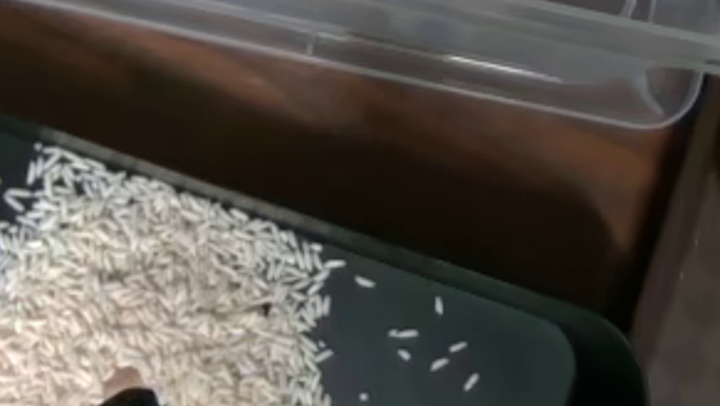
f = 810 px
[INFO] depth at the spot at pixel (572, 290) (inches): 10
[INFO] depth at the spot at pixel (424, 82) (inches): 10
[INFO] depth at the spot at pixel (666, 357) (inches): 10
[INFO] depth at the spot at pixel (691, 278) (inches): 10
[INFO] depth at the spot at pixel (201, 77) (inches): 10
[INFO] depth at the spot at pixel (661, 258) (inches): 10
